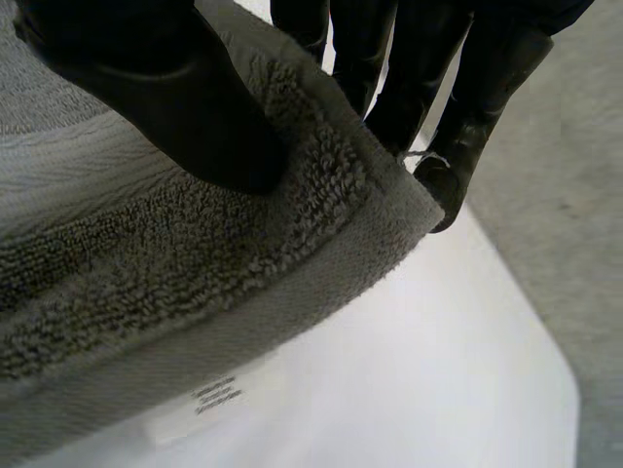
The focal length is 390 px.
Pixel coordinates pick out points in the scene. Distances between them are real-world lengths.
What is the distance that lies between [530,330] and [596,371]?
12.9 centimetres

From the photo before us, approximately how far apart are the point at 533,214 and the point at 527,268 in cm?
8.3

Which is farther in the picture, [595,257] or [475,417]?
[595,257]

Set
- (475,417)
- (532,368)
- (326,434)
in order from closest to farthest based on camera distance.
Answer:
(326,434)
(475,417)
(532,368)

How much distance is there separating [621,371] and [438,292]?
1.124 feet

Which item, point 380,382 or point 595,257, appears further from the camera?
point 595,257

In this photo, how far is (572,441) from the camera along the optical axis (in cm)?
46.1

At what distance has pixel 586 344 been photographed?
54.6 centimetres

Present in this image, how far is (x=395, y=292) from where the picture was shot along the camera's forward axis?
36.8 centimetres

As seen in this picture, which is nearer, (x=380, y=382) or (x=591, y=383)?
(x=380, y=382)

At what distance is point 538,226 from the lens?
540mm

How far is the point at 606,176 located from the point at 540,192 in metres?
0.074

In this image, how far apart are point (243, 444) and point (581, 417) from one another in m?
0.603

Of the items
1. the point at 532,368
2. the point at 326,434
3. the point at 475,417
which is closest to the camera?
the point at 326,434

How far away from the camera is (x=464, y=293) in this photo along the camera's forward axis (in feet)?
1.480

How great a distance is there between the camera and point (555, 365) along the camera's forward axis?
0.530 m

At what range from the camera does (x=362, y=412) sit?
0.271m

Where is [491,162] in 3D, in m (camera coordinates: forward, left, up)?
(0.553, -0.265, 0.099)

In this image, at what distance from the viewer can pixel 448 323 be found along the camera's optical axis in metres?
0.395

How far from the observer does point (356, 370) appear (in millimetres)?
286

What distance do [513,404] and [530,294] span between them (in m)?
0.221

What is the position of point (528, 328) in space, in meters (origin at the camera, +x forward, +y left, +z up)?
(0.525, -0.303, -0.134)

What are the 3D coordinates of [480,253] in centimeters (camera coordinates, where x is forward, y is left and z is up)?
(53.8, -24.2, -3.2)
